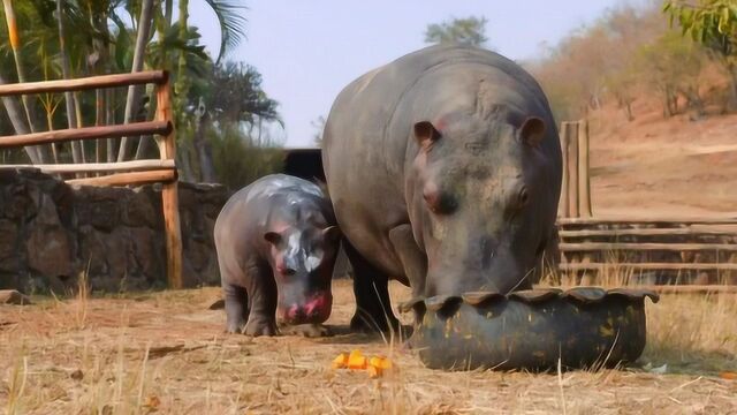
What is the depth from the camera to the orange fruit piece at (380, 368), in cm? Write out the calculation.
Edge pixels: (367, 366), (393, 366)
Actual size across the line of sight ≈ 9.0 cm
Size in pixels = 393 − 367 = 26 px
Focal length ≈ 1140 px
Distance = focal length × actual size ÷ size in pixels = 1140 × 9.0 ÷ 26 = 394.6 cm
